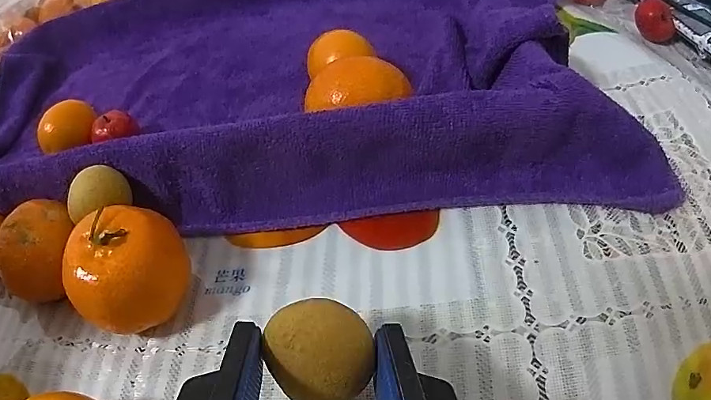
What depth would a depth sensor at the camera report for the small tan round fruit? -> ~10.6 cm
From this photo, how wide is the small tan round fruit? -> ~2.5 cm
